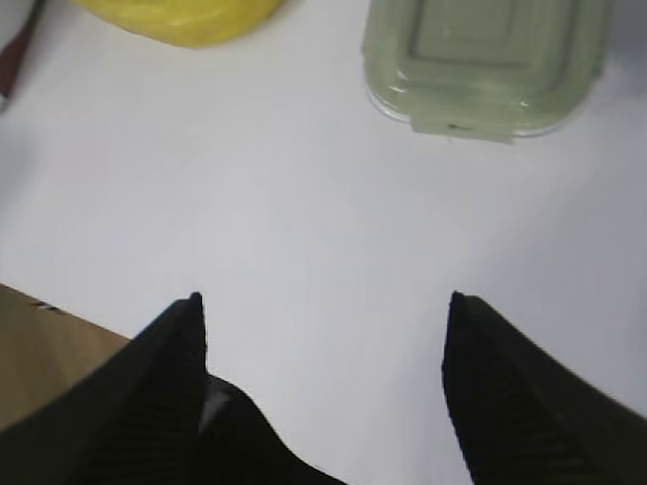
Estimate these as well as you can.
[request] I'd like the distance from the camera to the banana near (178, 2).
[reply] about 32.3 cm
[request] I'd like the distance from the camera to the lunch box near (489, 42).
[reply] about 23.9 cm
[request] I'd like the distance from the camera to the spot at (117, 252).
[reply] about 38.3 cm
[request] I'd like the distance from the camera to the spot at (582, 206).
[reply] about 27.9 cm
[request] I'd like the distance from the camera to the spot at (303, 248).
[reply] about 33.3 cm
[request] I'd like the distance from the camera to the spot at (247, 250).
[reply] about 34.6 cm
